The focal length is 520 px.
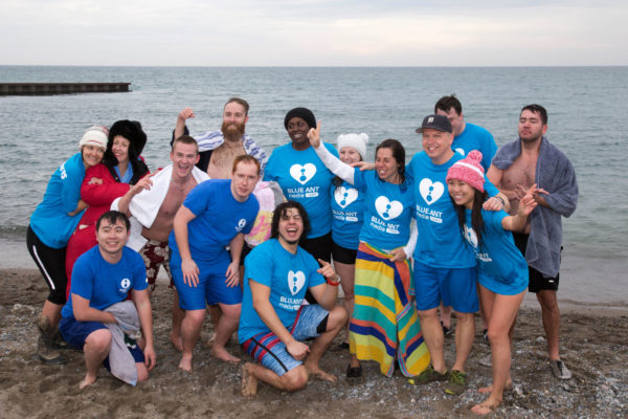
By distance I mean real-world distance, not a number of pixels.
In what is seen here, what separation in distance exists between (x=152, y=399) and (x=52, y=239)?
1.74 m

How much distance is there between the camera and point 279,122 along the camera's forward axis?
1356 inches

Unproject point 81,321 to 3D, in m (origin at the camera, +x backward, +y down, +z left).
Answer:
(-4.33, 0.92, 1.93)

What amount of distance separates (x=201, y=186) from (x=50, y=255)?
1.58 metres

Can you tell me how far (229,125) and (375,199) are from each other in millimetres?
1940

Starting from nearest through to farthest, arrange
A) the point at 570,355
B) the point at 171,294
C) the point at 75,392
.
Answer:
the point at 75,392, the point at 570,355, the point at 171,294

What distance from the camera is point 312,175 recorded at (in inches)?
197

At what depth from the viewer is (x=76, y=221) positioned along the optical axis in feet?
16.0

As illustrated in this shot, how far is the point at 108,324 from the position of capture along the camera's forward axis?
4441 mm

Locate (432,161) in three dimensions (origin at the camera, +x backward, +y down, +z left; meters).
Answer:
(-4.30, -0.39, -0.98)

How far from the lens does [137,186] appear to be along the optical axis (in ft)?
14.7

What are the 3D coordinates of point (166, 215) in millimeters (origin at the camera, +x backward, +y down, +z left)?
(-4984, 55, 1404)

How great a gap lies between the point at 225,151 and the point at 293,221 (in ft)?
5.64

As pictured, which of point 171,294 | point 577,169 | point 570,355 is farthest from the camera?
point 577,169

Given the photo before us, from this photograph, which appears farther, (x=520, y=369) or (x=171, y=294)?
(x=171, y=294)

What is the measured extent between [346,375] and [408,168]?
197cm

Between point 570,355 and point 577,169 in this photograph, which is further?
point 577,169

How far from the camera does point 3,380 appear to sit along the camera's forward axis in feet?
14.8

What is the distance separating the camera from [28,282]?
300 inches

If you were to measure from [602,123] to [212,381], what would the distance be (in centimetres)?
3441

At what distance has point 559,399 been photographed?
170 inches

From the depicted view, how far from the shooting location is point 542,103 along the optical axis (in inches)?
1886
